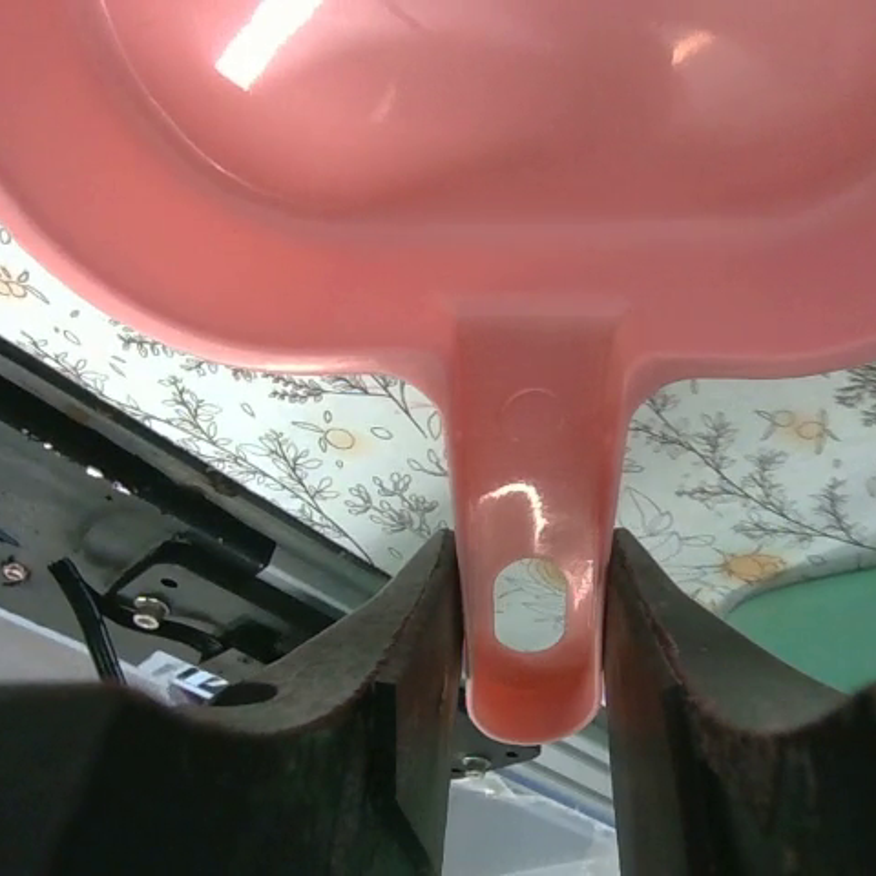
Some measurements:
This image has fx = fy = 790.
- How distant is the pink dustpan near (x=548, y=205) from the handle near (x=537, y=424)?
- ~3.4 centimeters
- Give me the depth of the handle.
- ~11.1 centimeters
- the handle broader than 5 centimeters
- No
- camera to the pink dustpan distance pls
- ~11.8 centimeters
